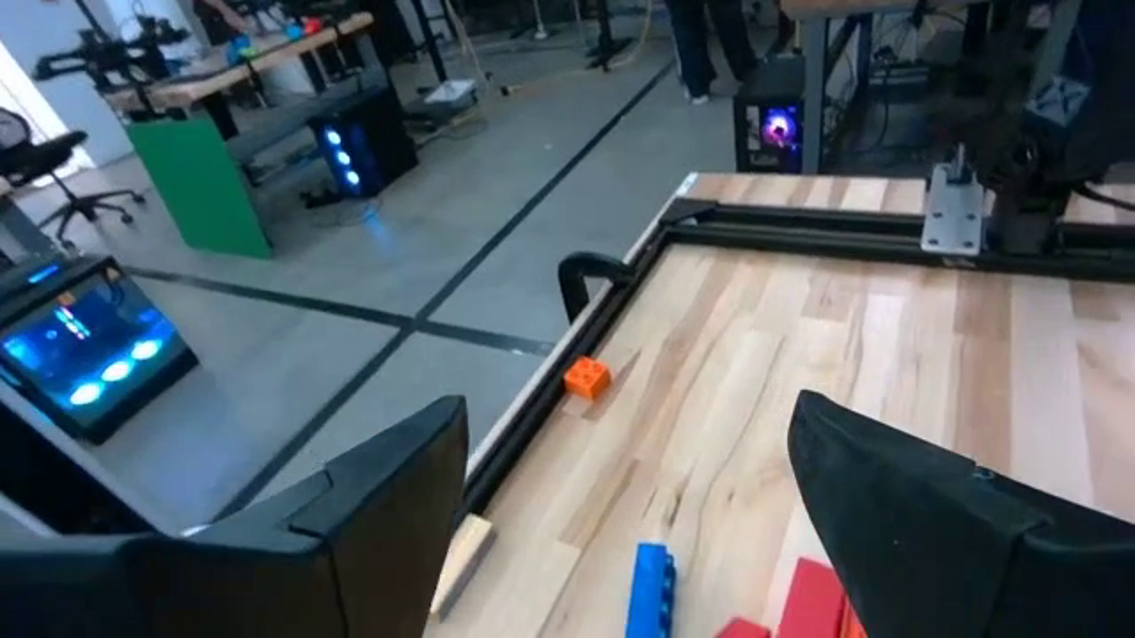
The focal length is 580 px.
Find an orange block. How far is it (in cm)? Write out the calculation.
Pixel: (589, 374)
Edges: (569, 370), (608, 386)
Apparent span = √((608 − 569)² + (386 − 370)²) = 42 px
Real span ≈ 4.1 cm
Depth = focal length × real span / apparent span = 580 × 4.1 / 42 = 56.6 cm
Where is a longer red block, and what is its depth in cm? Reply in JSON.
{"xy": [813, 608], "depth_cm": 33.7}
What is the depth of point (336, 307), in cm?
261.9
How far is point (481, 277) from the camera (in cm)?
253.9
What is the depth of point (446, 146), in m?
4.022
